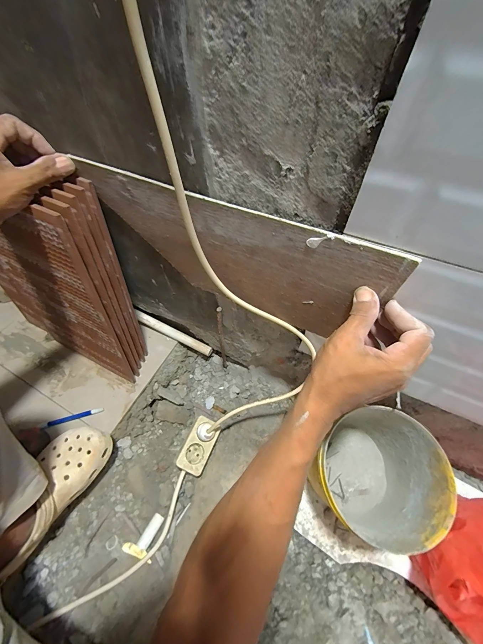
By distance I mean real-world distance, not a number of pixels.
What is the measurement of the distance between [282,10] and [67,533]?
0.77 metres

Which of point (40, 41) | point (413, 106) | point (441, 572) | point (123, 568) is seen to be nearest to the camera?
point (413, 106)

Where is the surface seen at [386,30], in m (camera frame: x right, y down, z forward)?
(0.079, -0.159, 0.142)

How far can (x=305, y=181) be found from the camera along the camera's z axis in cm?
22.8

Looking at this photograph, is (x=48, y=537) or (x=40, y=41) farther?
(x=48, y=537)

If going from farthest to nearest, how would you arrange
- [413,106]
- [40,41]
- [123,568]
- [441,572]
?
[123,568], [441,572], [40,41], [413,106]

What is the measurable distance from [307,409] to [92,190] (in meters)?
0.38

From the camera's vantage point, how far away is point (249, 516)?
240 millimetres

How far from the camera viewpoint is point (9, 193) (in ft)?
0.95

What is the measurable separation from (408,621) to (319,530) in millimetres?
197

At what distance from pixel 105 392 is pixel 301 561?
52.0 cm

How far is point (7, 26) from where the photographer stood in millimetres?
224

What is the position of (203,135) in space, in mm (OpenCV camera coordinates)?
(-34, -165, 231)

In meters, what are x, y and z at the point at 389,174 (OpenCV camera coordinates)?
(0.104, -0.104, 0.185)

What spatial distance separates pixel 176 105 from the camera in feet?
0.72

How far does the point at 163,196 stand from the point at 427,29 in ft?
0.82

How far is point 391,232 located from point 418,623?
68.2cm

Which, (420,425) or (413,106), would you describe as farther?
(420,425)

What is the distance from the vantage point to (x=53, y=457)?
1.612 ft

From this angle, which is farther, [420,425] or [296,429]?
[420,425]

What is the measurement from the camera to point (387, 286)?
0.853 feet

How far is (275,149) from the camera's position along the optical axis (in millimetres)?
217

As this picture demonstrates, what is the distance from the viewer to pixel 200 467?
0.53 meters
